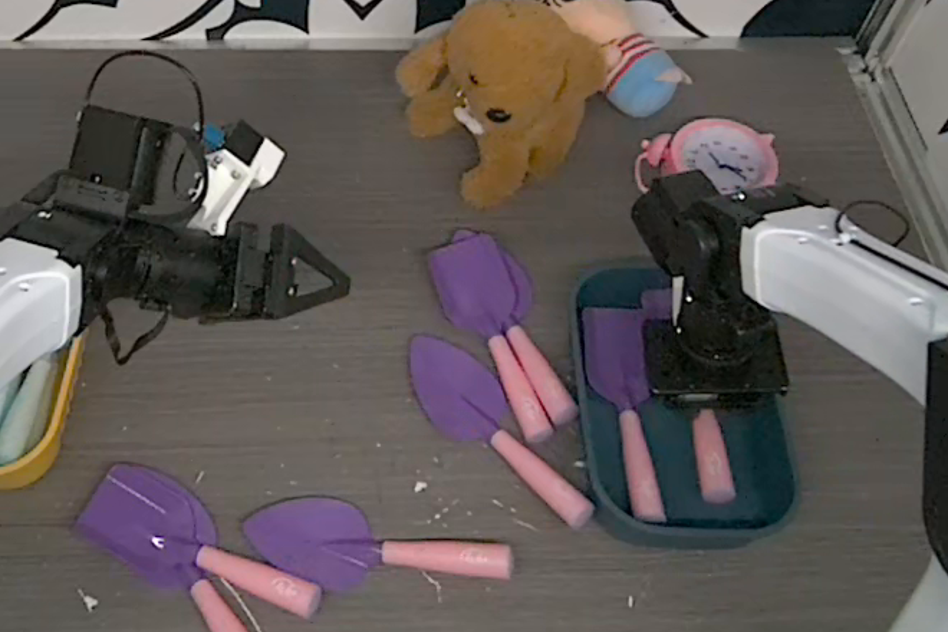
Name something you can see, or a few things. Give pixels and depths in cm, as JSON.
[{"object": "small pig doll", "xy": [644, 79], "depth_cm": 111.9}, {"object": "brown plush dog", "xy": [513, 79], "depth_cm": 97.0}]
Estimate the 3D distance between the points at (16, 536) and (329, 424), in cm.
27.2
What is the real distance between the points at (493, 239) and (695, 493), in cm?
28.3
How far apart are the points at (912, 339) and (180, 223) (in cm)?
46.2
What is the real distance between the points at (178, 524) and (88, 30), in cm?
59.8
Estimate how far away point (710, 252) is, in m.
0.71
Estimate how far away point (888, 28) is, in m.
1.23
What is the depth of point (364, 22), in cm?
125.0
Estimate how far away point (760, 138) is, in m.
1.10
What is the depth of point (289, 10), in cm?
124.4
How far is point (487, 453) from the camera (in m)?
0.93
